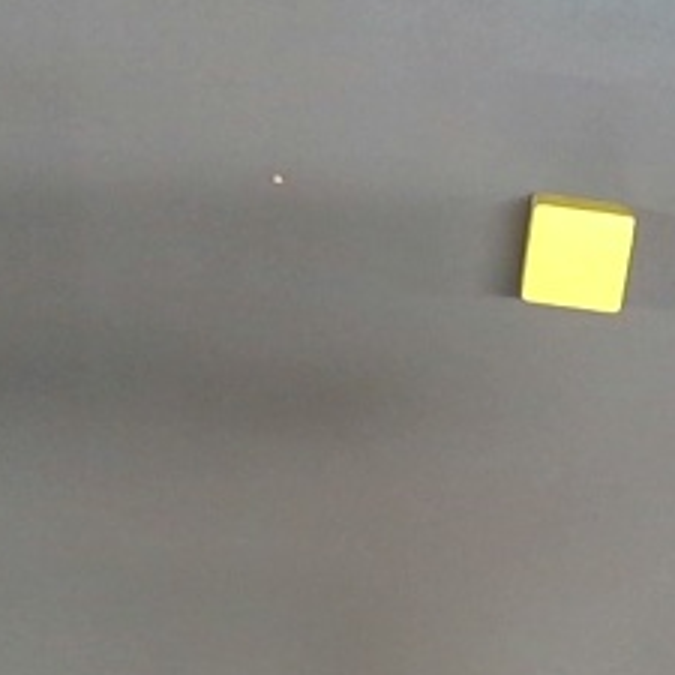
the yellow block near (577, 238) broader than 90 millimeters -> No
